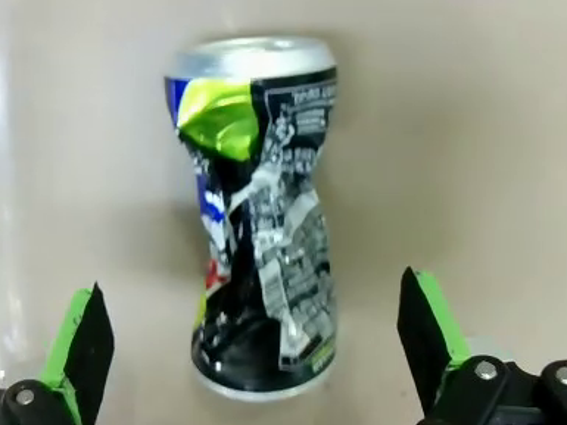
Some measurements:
Q1. Could you work out the distance between pixel (345,409) and the black crushed can at (259,233)?
A1. Roughly 4.6 in.

Q2. The black crushed can at (259,233) and pixel (517,49): which one is nearer to the camera?
A2. The black crushed can at (259,233).

Q3. what's the real distance pixel (93,249) to pixel (444,18)
A3. Roughly 6.2 in.

Q4. Estimate the camera's range to pixel (15,174).
A4. Roughly 7.5 in.

Q5. Has pixel (0,328) got more than 4 in of space between it and the camera? Answer yes or no.
A5. Yes.

Q6. Report the point-to-point distance between pixel (517,49) and pixel (0,328).
A6. Roughly 9.6 in.

Q7. What distance separates pixel (15,174) from pixel (37,290)?
A7. Roughly 2.0 in.

Q8. 20 in: is pixel (345,409) farther than that from the camera? Answer yes or no.
A8. No.

